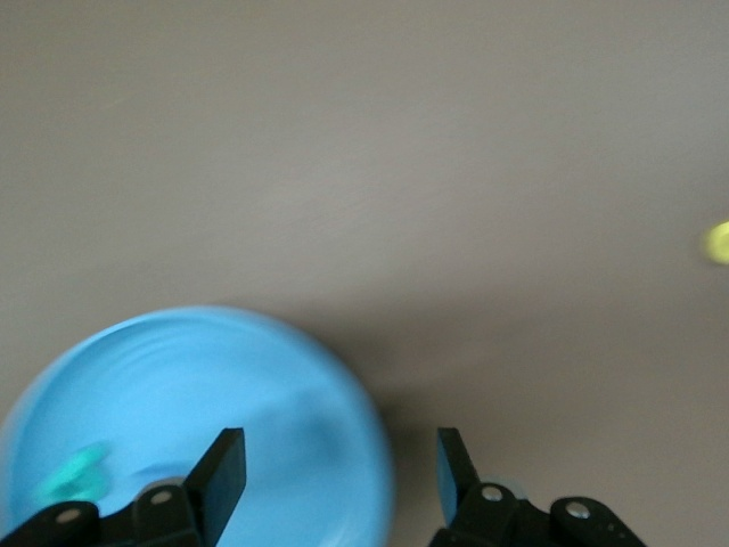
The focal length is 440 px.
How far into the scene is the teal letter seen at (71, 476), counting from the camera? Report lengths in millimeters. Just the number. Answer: 237
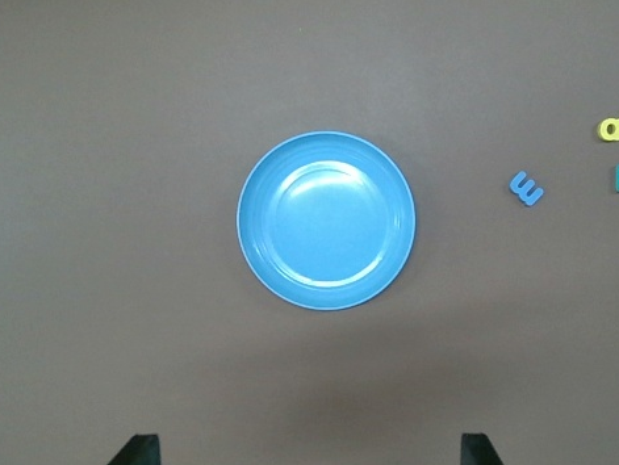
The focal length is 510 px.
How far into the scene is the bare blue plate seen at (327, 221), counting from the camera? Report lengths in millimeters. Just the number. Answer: 582
